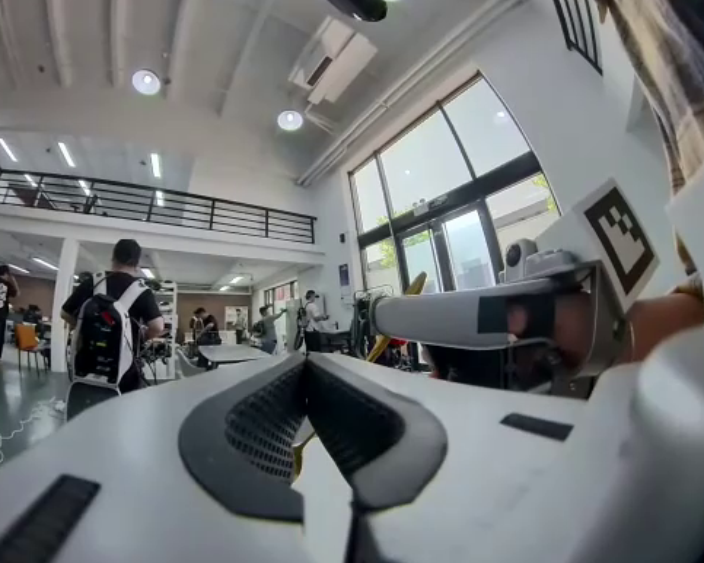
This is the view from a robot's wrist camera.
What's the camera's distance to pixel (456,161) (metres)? 3.11 metres
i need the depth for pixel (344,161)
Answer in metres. 4.48 metres
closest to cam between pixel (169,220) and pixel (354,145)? pixel (169,220)
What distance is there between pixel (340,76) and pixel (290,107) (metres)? 1.61 metres
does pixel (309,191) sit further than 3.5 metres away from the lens yes
